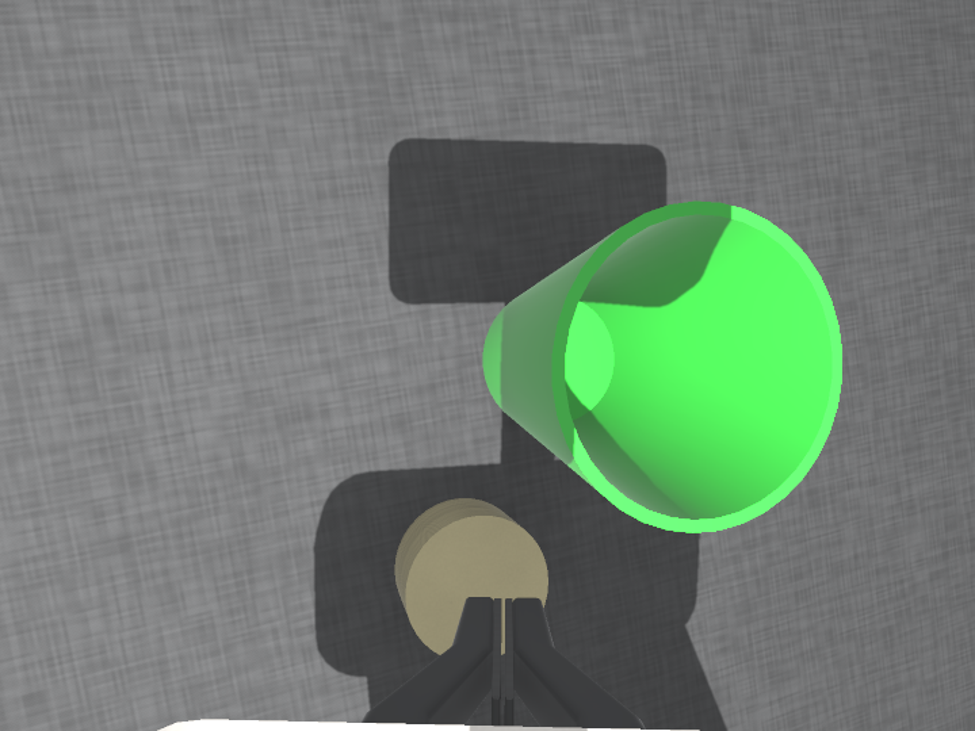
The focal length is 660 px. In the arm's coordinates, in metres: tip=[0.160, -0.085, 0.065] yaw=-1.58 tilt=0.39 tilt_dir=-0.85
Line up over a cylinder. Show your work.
Cylinder: at (463, 566)
Going straight down, the gripper lands at: (447, 543)
Error right in the image: about 0.005 m
Error up in the image: about -0.008 m
Image right, in the arm's axes = (cos(yaw), sin(yaw)) = (cos(-1.58), sin(-1.58)) = (-0.009, -1.000)
Image up, in the arm's axes = (-sin(yaw), cos(yaw)) = (1.000, -0.009)
Move = error right * image right + error up * image up = 0.005 * (-0.009, -1.000) + (-0.008) * (1.000, -0.009) = (-0.008, -0.005) m
New position = tip + move = (0.160, -0.085) + (-0.008, -0.005) = (0.152, -0.090) m
Length of the move = sqrt((-0.008)^2 + (-0.005)^2) = 0.009 m
Lined up before the move (within 0.02 m)? 0.009 < 0.02, so yes
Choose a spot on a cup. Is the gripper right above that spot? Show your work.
Cup: at (676, 366)
Going straight down, the gripper lands at: (447, 543)
Error right in the image: about 0.071 m
Error up in the image: about 0.056 m
Image right, in the arm's axes = (cos(yaw), sin(yaw)) = (cos(-1.58), sin(-1.58)) = (-0.009, -1.000)
Image up, in the arm's axes = (-sin(yaw), cos(yaw)) = (1.000, -0.009)
Move = error right * image right + error up * image up = 0.071 * (-0.009, -1.000) + 0.056 * (1.000, -0.009) = (0.055, -0.072) m
New position = tip + move = (0.160, -0.085) + (0.055, -0.072) = (0.215, -0.157) m
Length of the move = sqrt(0.055^2 + (-0.072)^2) = 0.091 m
Lined up (within 0.02 m)? 0.091 >= 0.02, so no
